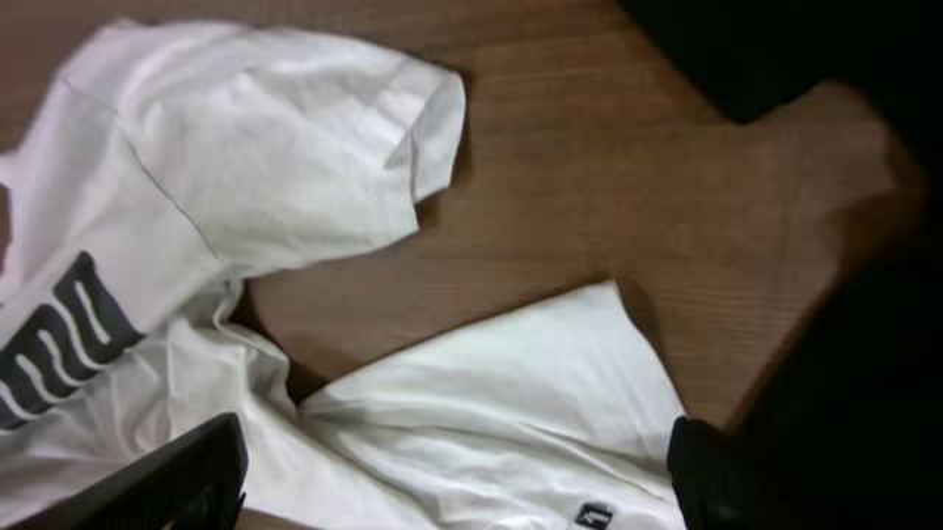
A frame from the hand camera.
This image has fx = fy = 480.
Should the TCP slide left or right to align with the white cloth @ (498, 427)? right
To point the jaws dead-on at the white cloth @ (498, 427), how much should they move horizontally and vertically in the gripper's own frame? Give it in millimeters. 17 mm right, then 127 mm down
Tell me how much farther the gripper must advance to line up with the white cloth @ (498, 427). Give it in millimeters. ~136 mm
